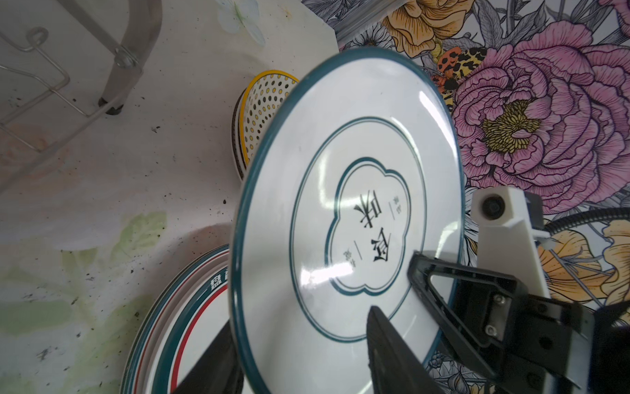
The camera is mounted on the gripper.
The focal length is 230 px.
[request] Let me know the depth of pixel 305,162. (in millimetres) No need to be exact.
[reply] About 90 millimeters
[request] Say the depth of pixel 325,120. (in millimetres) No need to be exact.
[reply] About 94 millimeters
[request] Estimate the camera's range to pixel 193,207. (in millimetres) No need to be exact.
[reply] About 246 millimeters
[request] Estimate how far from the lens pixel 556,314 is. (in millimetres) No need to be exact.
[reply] About 158 millimeters
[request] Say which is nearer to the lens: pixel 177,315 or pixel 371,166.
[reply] Pixel 371,166
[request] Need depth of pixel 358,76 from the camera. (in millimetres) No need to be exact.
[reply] About 101 millimeters
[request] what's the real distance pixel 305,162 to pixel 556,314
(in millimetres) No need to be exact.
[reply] About 196 millimeters
